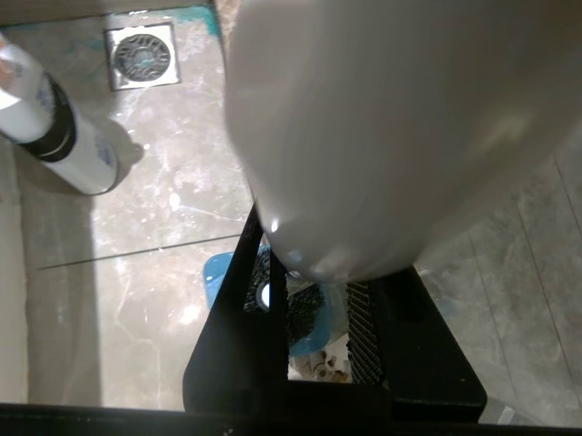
(1) How far back from the lens is the floor drain at [141, 57] (millimetres)? Just the number.
Solution: 581
(2) does the camera sit more than 800 mm from the point at [153, 309]
Solution: Nope.
(3) Taking depth into account, what's the distance between the floor drain at [141, 57] and the point at [163, 171] (millimetres)? Just the number.
Solution: 191
